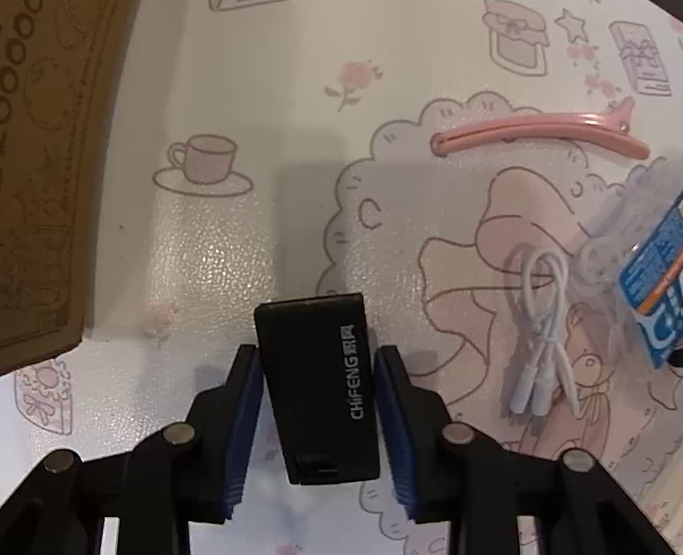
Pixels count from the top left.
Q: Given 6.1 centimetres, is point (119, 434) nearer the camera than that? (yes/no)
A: No.
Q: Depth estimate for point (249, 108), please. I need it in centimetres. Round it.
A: 12
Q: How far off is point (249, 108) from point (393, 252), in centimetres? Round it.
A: 6
